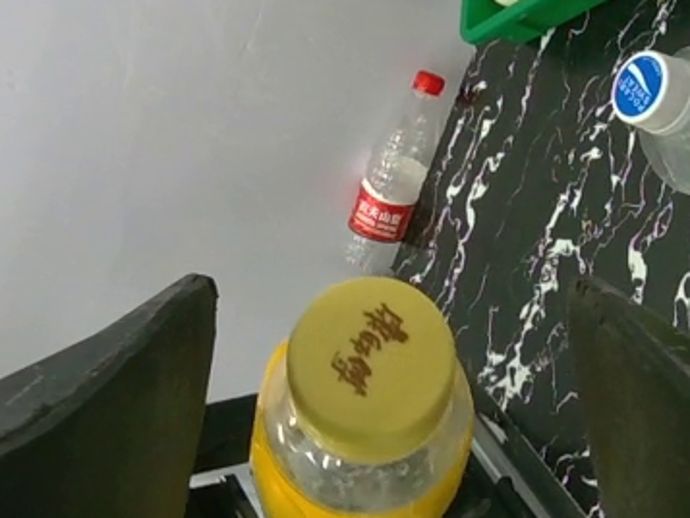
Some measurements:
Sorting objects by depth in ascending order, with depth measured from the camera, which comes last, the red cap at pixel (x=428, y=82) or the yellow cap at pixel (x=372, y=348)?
the red cap
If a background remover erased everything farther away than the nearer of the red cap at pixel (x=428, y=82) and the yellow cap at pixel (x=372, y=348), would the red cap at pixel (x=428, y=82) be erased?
yes
